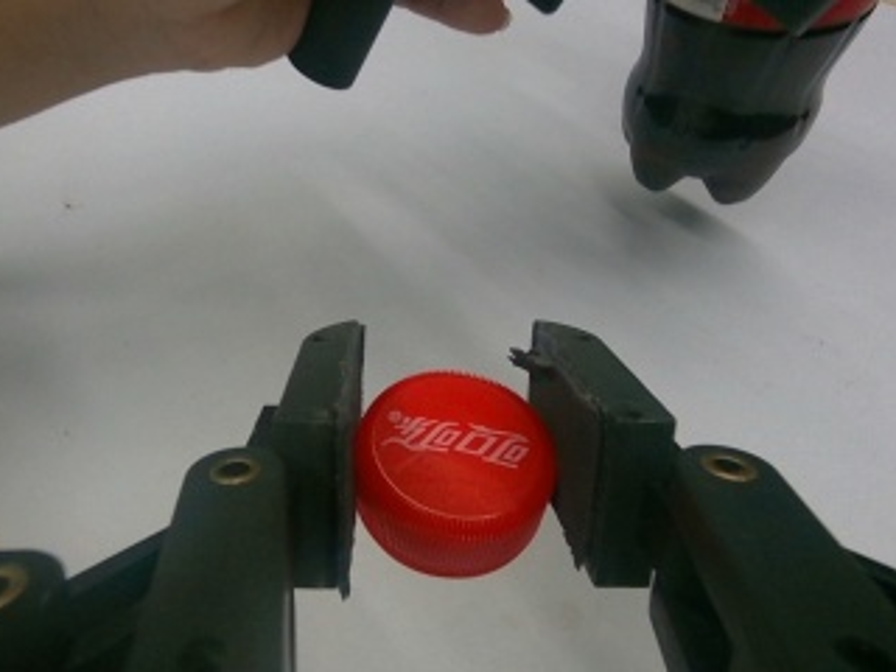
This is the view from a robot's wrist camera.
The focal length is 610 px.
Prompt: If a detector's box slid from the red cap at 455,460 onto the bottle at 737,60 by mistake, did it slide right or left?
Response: Right.

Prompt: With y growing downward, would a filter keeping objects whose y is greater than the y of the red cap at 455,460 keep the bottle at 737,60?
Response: No.

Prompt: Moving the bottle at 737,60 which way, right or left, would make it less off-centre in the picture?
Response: Left.

